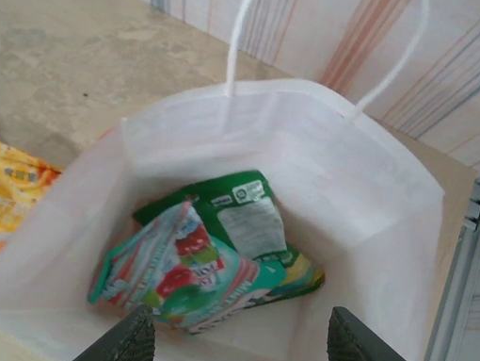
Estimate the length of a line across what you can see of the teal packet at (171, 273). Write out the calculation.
Real size ≈ 12.0 cm
Edges: (126, 242), (230, 314)
Size in the image = √((230 − 126)² + (314 − 242)²) = 126 px
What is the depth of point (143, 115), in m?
0.20
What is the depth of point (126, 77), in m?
0.49
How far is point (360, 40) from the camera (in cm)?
42.2
